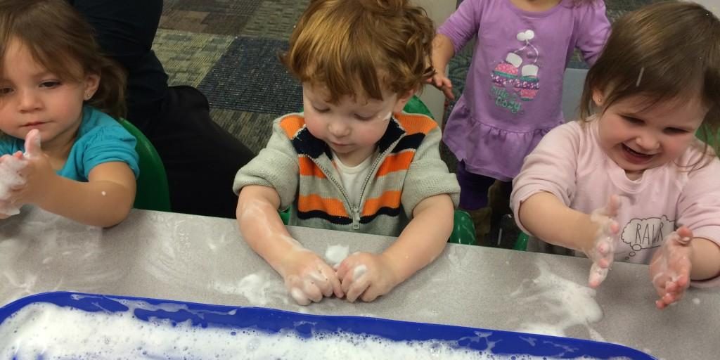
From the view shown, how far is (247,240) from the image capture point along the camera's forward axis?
67 centimetres

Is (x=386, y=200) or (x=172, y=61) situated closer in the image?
(x=386, y=200)

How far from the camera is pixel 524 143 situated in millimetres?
1178

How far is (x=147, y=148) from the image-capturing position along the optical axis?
0.93m

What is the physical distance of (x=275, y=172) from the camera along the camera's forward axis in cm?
76

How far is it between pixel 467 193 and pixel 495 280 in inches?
31.0

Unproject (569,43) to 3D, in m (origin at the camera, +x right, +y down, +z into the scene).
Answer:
(0.44, -0.28, 1.11)

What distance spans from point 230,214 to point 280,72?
122 cm

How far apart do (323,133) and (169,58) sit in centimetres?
185

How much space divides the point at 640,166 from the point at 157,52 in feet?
6.96

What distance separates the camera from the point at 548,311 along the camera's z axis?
620 mm

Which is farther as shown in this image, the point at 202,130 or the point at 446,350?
the point at 202,130

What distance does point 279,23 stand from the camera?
8.67 ft

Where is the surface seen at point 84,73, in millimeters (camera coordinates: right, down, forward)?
(-433, -168, 835)

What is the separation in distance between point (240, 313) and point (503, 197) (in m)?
1.06

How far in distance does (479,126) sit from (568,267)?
0.60 m

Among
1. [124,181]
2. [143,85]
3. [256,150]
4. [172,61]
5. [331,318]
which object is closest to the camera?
[331,318]

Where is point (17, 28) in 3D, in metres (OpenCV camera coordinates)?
(-0.48, -0.21, 0.75)

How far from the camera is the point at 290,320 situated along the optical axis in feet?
1.98

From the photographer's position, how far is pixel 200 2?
2801 millimetres

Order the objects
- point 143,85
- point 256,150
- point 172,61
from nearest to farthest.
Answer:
point 143,85 < point 256,150 < point 172,61

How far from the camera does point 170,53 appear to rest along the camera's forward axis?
2.38m

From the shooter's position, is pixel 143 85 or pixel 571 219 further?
pixel 143 85
